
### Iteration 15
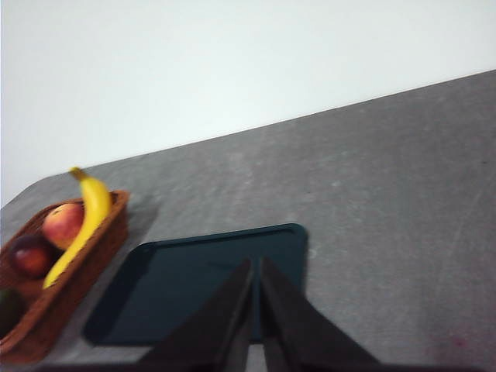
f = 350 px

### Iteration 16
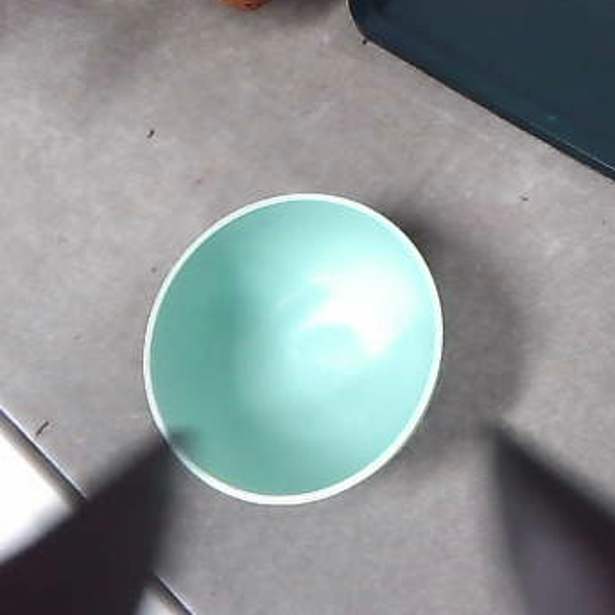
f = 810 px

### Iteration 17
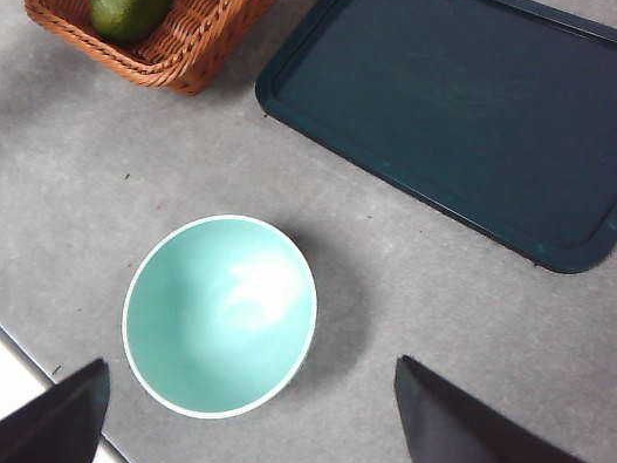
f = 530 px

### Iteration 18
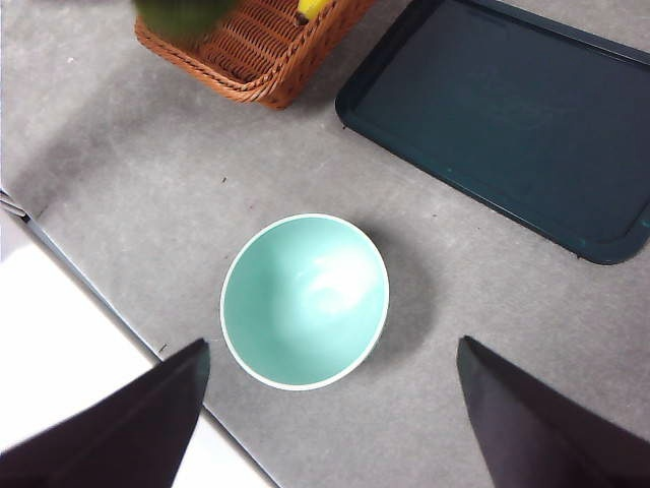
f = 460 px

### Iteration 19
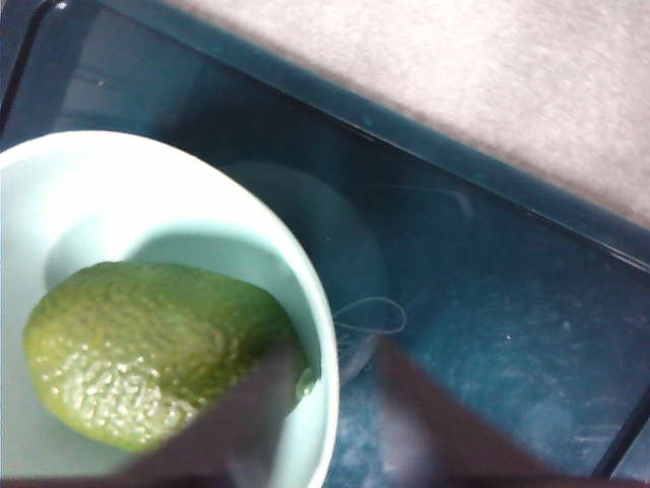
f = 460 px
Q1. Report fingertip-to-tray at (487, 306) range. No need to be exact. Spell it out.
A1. six centimetres

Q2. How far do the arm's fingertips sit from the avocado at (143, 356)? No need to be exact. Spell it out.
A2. five centimetres

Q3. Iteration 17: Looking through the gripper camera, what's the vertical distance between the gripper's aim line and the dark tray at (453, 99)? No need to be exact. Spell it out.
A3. four centimetres up

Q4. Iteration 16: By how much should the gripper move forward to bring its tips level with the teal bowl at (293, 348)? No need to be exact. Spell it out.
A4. twenty-two centimetres

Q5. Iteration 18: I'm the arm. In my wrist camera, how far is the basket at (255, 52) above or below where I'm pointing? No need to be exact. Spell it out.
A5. eight centimetres up

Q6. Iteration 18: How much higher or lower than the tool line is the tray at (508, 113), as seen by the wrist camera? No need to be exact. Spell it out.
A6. four centimetres up

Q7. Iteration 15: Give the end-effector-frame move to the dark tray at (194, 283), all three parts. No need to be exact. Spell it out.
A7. seven centimetres to the left, twenty centimetres down, twenty-six centimetres forward

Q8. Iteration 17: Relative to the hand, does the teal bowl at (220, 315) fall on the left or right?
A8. left

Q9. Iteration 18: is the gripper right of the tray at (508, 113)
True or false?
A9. false

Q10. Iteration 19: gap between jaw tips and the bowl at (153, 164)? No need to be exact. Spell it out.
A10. seven centimetres

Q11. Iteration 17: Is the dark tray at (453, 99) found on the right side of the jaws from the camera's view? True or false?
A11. true

